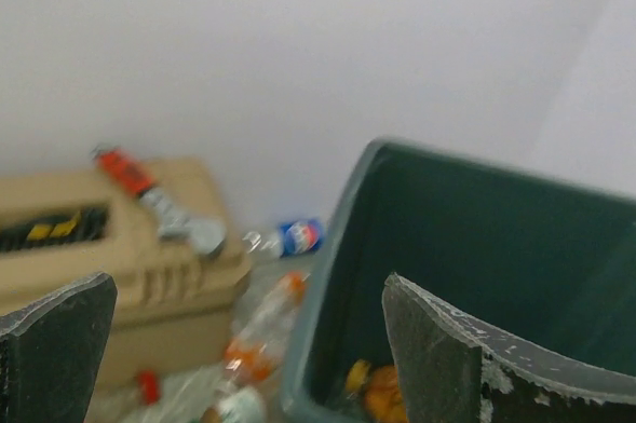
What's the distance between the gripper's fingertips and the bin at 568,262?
41.8 centimeters
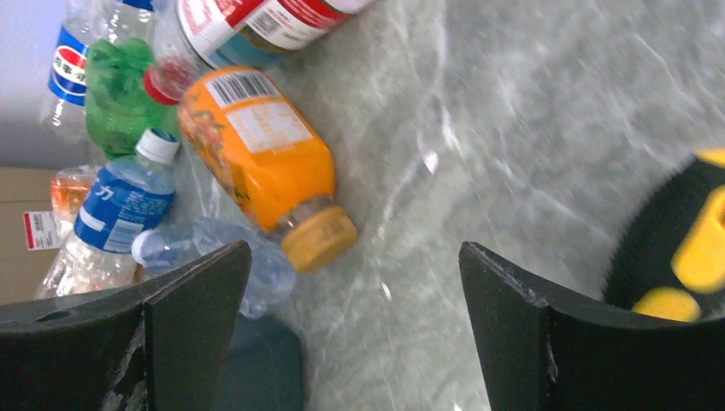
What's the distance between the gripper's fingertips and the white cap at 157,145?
26.4 centimeters
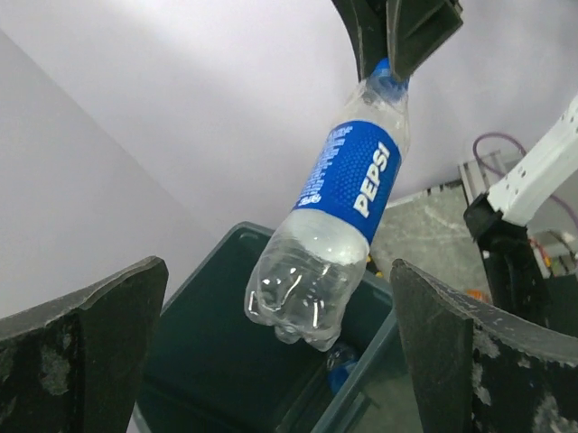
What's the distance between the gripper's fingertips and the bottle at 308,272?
5.9 centimeters
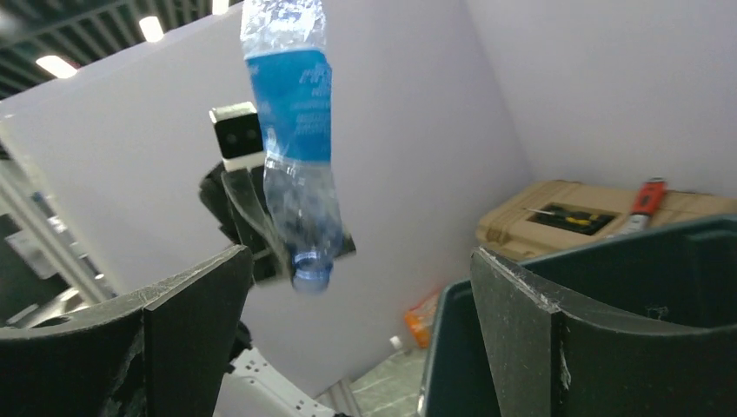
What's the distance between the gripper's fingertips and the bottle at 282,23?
14.1 centimeters
